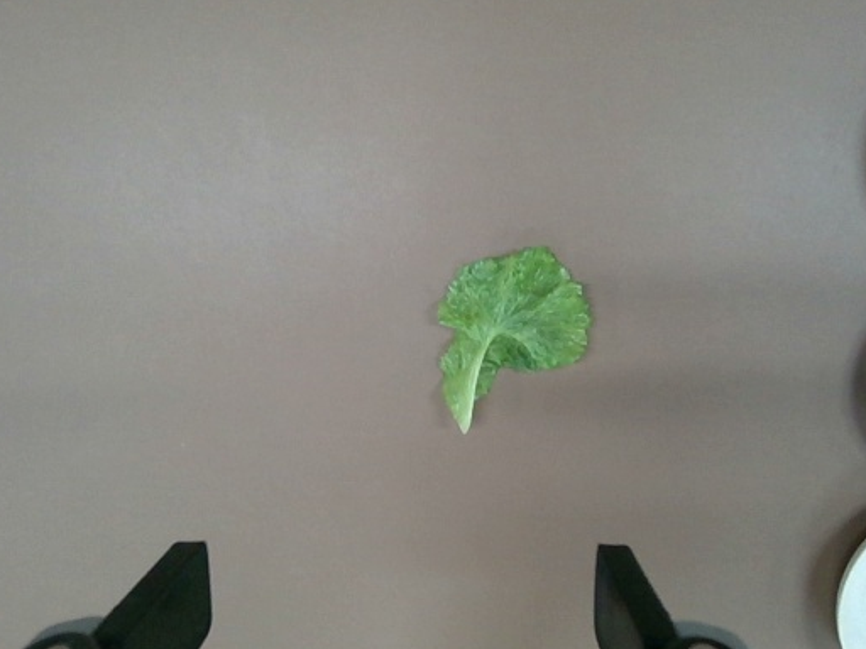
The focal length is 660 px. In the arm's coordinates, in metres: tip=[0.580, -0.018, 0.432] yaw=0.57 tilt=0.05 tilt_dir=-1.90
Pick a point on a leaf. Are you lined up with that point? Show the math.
Leaf: pixel (515, 310)
Going straight down, the gripper lands at: (449, 348)
Error right in the picture ≈ 0.058 m
Error up in the picture ≈ 0.034 m
Picture right, in the arm's axes = (cos(yaw), sin(yaw)) = (cos(0.57), sin(0.57)) = (0.842, 0.540)
Picture up, in the arm's axes = (-sin(yaw), cos(yaw)) = (-0.540, 0.842)
Move = error right · picture right + error up · picture up = 0.058 · (0.842, 0.540) + 0.034 · (-0.540, 0.842) = (0.030, 0.060) m
New position = tip + move = (0.580, -0.018) + (0.030, 0.060) = (0.610, 0.042) m
Length of the move = √(0.030² + 0.060²) = 0.067 m
Lined up (within 0.02 m)? 0.067 ≥ 0.02, so no
